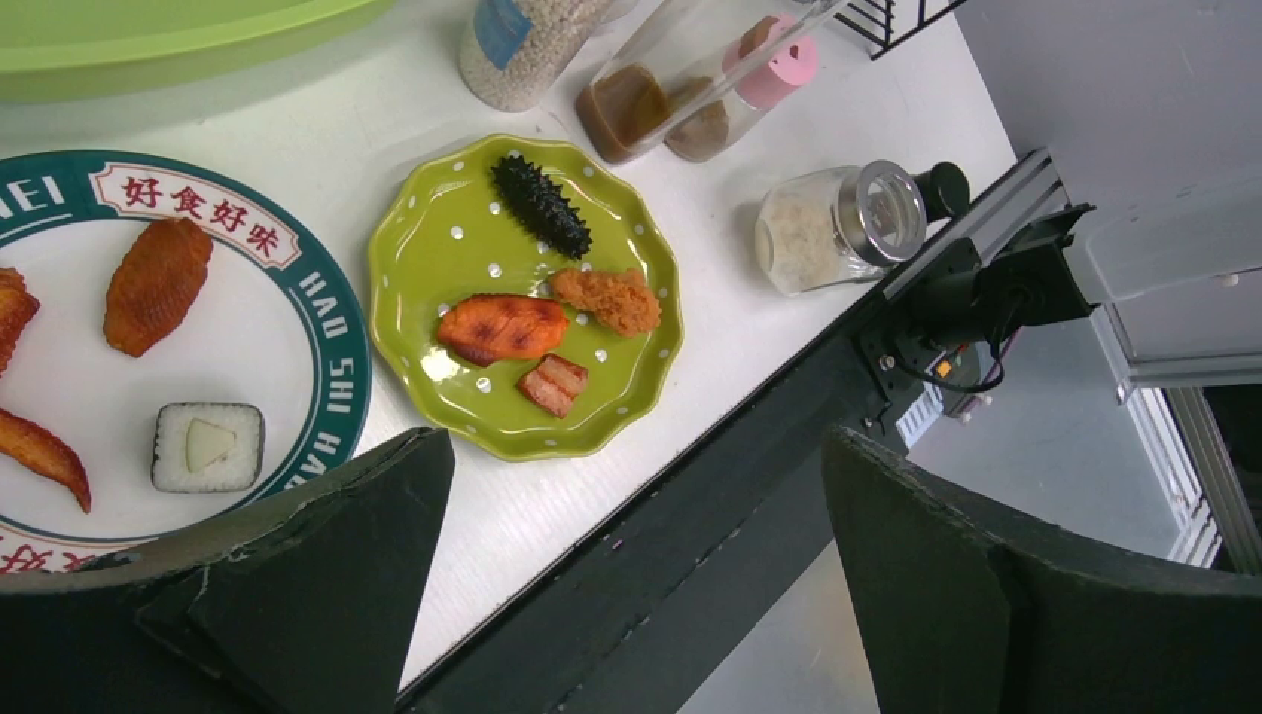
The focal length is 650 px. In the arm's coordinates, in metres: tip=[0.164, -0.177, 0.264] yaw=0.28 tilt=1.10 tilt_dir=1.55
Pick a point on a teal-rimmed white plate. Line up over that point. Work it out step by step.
Teal-rimmed white plate: pixel (91, 329)
Where the gripper would land: (416, 450)
Gap right in the image ≈ -0.148 m
Gap up in the image ≈ 0.053 m
Image right, in the arm's axes = (cos(yaw), sin(yaw)) = (cos(0.28), sin(0.28)) = (0.961, 0.276)
Image up, in the arm's axes = (-sin(yaw), cos(yaw)) = (-0.276, 0.961)
Move = gap right × image right + gap up × image up = -0.148 × (0.961, 0.276) + 0.053 × (-0.276, 0.961) = (-0.157, 0.010) m
Target = tip + move = (0.164, -0.177) + (-0.157, 0.010) = (0.007, -0.167) m
Length of the move = √((-0.157)² + 0.010²) = 0.157 m
Lined up already (within 0.02 m)? 0.157 ≥ 0.02, so no
